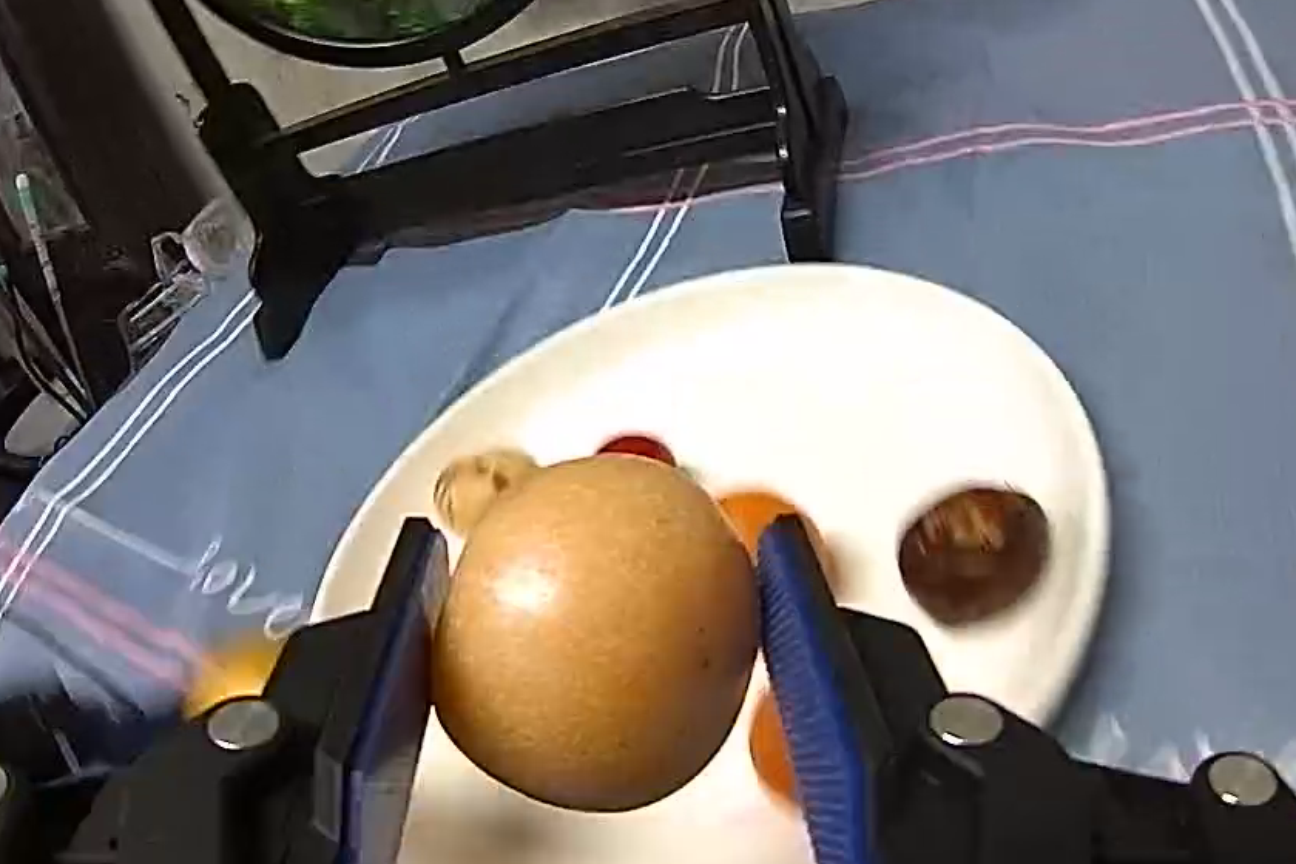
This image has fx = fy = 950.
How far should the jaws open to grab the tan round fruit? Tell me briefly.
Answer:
0.038 m wide.
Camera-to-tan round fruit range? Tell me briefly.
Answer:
Around 0.099 m.
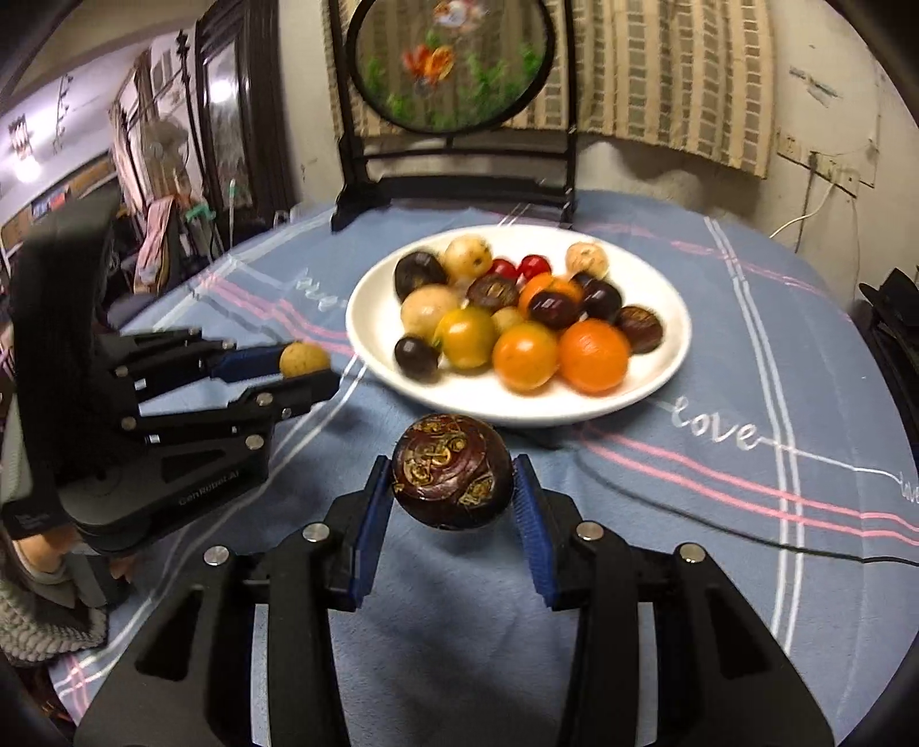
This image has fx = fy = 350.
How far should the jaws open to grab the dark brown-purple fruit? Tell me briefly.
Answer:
0.039 m wide.
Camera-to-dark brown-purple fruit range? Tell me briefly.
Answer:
Around 0.104 m.
